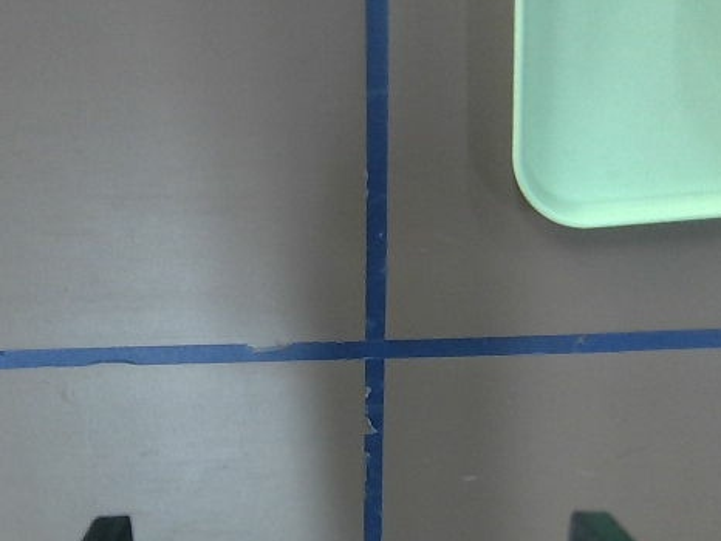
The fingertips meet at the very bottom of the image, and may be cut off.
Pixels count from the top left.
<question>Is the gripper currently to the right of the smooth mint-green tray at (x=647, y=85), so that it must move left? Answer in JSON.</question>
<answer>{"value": false}</answer>
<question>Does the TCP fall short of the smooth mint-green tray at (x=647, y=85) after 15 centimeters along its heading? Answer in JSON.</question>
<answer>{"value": true}</answer>
